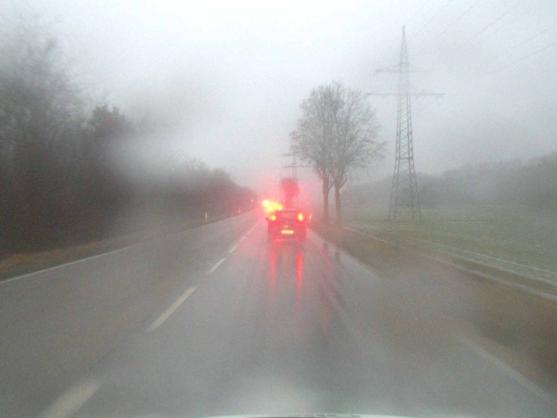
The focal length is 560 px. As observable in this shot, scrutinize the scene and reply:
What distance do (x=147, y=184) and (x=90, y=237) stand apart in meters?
17.8

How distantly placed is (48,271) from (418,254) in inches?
378

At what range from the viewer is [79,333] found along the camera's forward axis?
6892 mm

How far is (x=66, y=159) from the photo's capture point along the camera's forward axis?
28106mm

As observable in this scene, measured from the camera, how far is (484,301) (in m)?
9.08

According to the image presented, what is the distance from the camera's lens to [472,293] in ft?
31.1

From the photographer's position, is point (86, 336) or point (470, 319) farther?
point (470, 319)

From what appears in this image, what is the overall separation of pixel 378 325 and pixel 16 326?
15.4ft

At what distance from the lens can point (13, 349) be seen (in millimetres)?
6122

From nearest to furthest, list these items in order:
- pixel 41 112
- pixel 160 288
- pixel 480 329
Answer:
pixel 480 329 < pixel 160 288 < pixel 41 112

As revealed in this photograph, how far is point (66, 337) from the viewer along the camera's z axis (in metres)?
6.66

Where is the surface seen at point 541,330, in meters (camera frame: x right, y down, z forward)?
(3.30, 1.45, 7.00)

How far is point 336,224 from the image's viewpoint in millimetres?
43604

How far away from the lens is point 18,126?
23.6 metres

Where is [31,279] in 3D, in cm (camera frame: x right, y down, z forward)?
(-532, 145, 1219)

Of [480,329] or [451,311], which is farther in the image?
[451,311]

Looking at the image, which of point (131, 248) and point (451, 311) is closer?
point (451, 311)

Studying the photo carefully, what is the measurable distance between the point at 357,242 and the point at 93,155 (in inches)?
623

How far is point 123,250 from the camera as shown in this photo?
19893 millimetres

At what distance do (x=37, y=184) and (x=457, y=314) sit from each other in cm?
2183

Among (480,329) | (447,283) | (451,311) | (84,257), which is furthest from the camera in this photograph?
(84,257)

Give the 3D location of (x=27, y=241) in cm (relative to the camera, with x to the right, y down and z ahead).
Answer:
(-989, 124, 2232)

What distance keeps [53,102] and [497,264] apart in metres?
24.7
